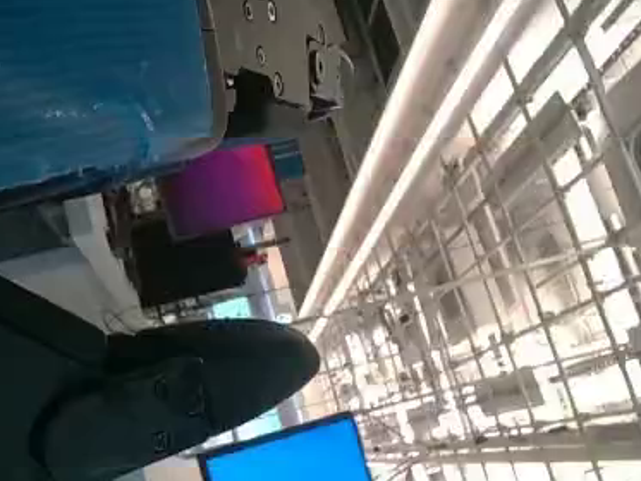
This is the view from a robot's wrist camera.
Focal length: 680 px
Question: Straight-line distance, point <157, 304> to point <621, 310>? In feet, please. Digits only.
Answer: 8.2

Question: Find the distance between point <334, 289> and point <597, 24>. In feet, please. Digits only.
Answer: 10.0

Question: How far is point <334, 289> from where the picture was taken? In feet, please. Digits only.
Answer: 18.6

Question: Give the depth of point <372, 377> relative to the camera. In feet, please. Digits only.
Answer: 18.2

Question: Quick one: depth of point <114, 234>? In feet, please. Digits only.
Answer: 6.3

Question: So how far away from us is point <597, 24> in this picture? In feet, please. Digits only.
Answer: 10.4

